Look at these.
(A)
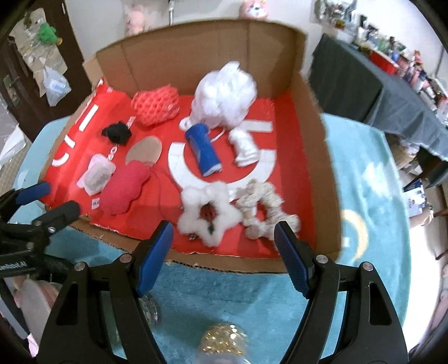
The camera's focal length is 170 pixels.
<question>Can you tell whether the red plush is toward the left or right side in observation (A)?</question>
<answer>left</answer>
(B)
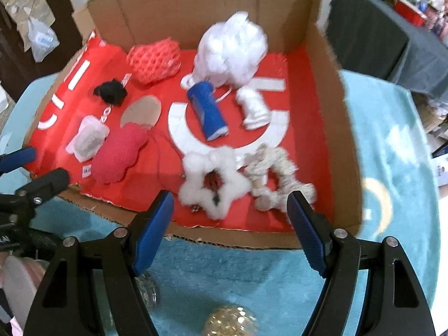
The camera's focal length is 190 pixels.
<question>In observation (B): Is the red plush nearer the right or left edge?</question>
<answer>left</answer>
